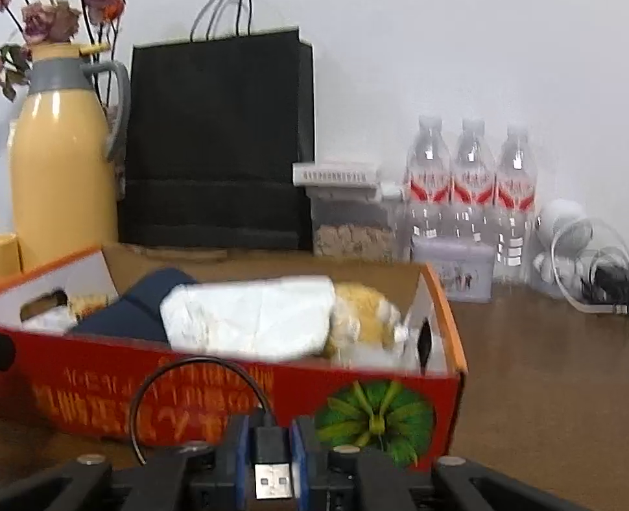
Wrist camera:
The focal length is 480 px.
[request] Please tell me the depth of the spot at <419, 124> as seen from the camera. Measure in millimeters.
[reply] approx. 666 millimeters
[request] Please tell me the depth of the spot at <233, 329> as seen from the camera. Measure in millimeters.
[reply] approx. 275 millimeters
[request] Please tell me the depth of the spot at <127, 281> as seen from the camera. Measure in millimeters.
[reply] approx. 464 millimeters
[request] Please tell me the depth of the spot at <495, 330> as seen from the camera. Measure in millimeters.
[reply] approx. 469 millimeters
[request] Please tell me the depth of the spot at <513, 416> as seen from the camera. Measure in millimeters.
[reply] approx. 298 millimeters
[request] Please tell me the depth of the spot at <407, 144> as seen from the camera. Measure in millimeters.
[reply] approx. 675 millimeters
